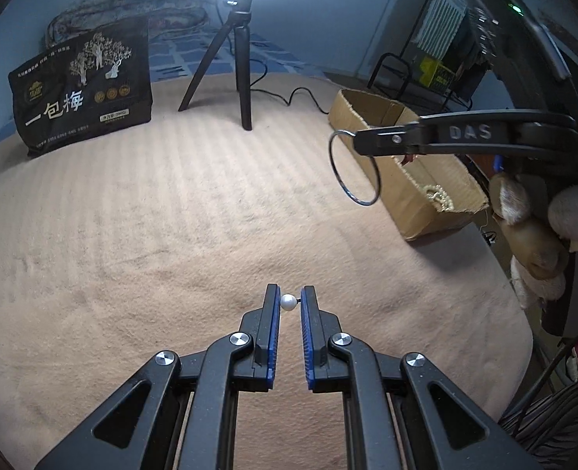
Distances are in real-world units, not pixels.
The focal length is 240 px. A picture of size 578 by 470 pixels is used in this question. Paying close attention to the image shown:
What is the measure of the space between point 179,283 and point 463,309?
312 mm

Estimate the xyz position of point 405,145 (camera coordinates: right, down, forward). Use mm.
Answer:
(70, -53, 125)

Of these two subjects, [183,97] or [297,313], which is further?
[183,97]

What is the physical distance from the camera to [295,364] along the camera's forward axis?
165 millimetres

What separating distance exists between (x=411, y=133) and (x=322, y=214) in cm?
15.5

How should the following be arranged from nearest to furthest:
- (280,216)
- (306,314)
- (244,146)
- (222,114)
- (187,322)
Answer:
1. (306,314)
2. (187,322)
3. (280,216)
4. (244,146)
5. (222,114)

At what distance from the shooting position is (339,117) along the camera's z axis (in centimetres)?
33.8

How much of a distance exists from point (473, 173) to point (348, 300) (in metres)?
1.64

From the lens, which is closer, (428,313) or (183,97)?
(428,313)

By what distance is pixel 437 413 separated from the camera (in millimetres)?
40

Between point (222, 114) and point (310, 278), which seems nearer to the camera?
point (310, 278)

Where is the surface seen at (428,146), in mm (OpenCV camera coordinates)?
(67, -42, 96)

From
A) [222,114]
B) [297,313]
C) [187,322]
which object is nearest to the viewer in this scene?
[187,322]

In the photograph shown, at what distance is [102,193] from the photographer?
20.2cm

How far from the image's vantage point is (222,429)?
0.04 meters

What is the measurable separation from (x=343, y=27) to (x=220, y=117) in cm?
180.6

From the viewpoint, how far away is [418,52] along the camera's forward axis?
1.54 m

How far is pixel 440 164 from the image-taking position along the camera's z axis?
349 mm

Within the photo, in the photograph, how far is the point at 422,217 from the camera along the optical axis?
0.762 feet

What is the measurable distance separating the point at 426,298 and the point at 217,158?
289mm

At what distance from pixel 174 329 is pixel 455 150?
20.5cm

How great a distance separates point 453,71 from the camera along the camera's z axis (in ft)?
4.95

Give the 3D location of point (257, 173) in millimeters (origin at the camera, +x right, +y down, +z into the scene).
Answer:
(-36, -70, 269)
